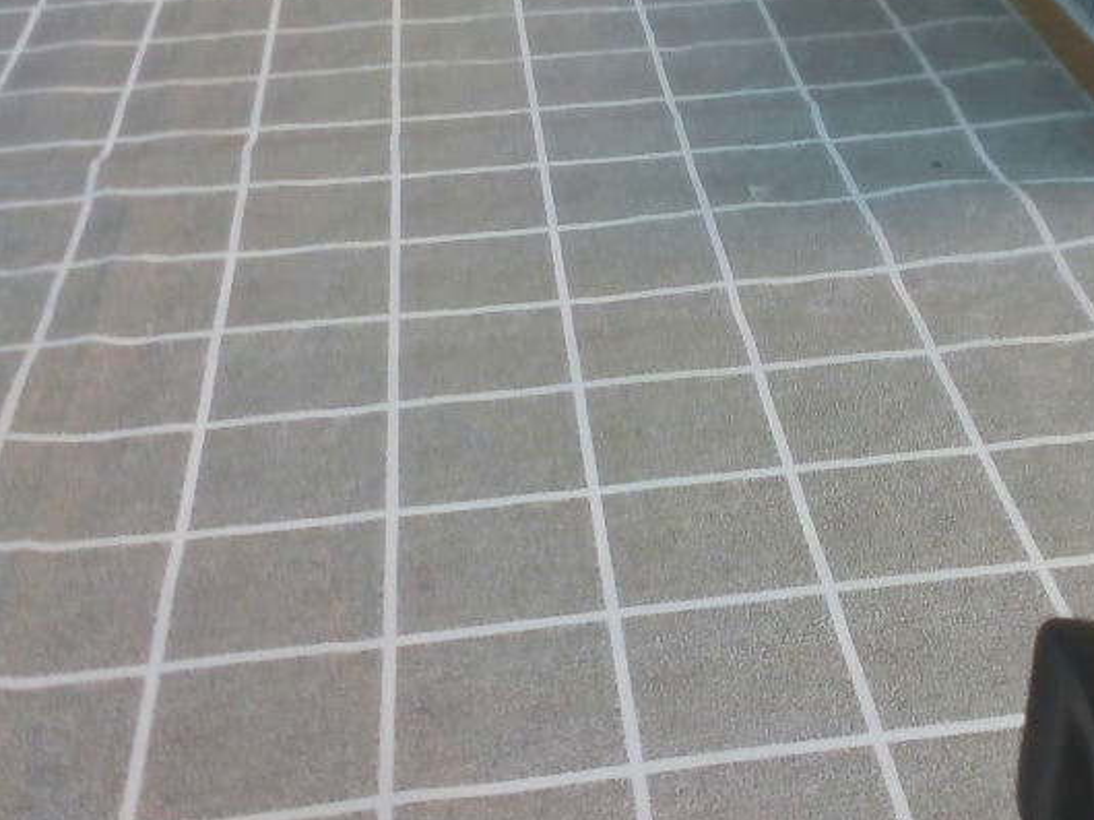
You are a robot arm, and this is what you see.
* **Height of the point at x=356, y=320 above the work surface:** 0.0 centimeters.
